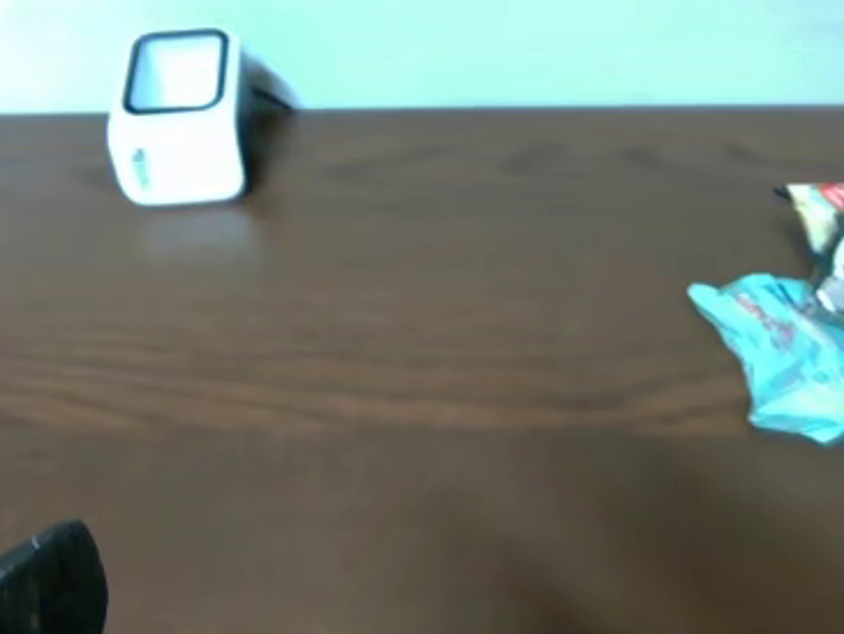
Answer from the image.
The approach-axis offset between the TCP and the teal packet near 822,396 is 23.5 cm.
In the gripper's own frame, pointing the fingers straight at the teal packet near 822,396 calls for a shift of 16.8 cm right and 11.9 cm down.
